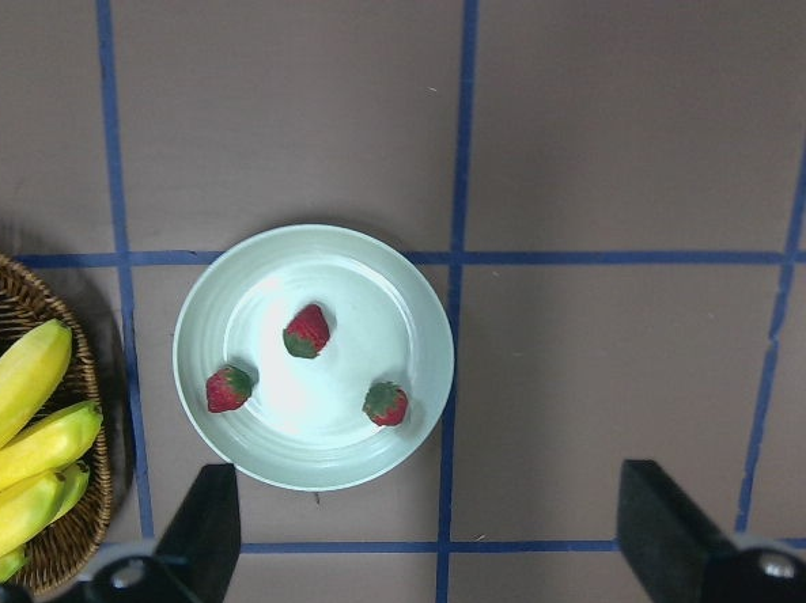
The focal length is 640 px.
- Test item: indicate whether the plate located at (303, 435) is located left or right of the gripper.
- left
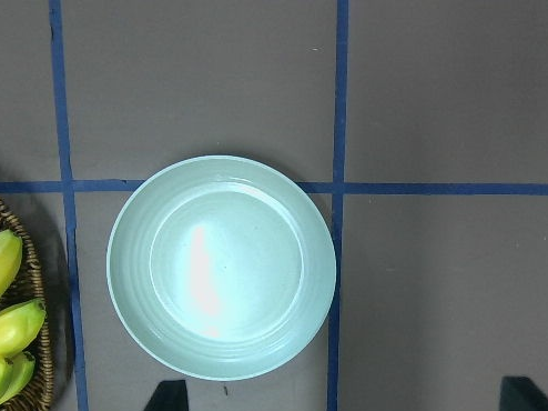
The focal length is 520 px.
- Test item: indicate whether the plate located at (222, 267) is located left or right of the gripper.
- left
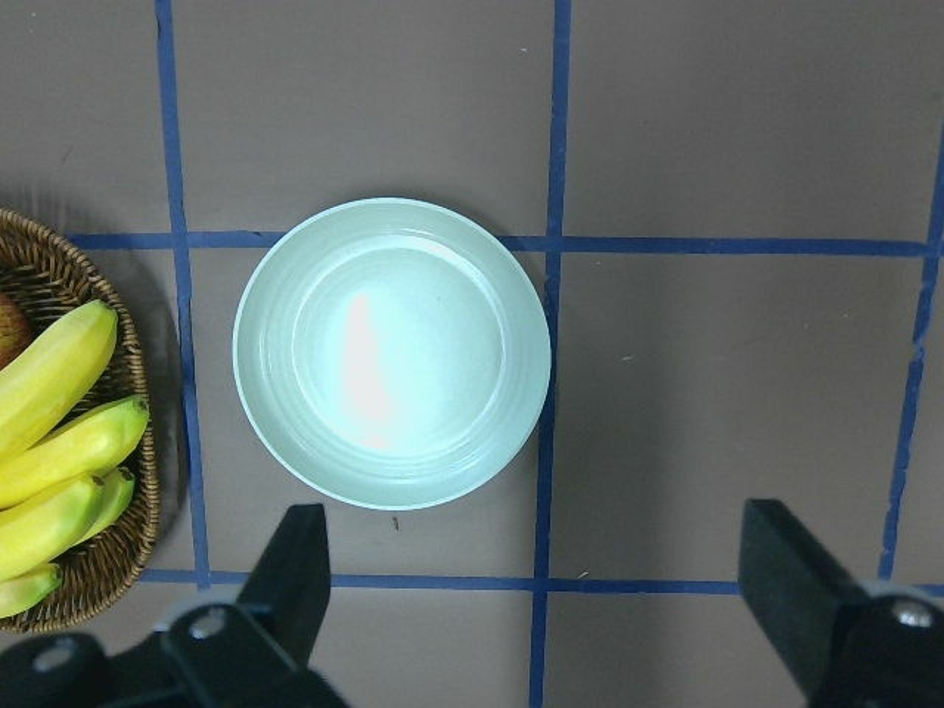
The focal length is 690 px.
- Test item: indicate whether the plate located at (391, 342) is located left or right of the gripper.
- left
